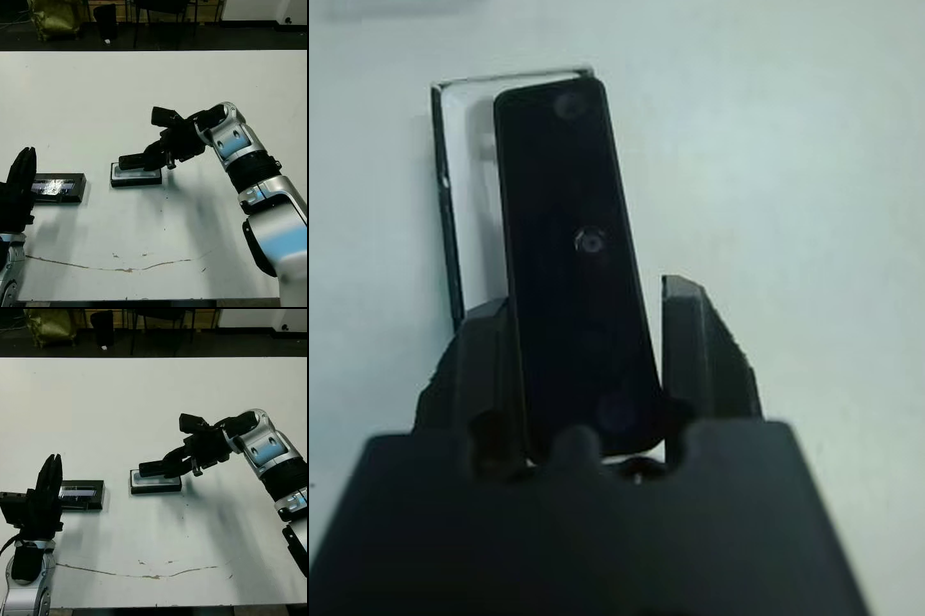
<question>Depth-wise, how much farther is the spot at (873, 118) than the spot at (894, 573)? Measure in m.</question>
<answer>0.033 m.</answer>
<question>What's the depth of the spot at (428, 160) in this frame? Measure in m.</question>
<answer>0.162 m.</answer>
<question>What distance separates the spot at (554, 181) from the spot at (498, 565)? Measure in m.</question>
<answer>0.087 m.</answer>
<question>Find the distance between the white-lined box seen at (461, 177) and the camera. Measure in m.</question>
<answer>0.140 m.</answer>
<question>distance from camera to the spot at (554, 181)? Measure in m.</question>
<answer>0.114 m.</answer>
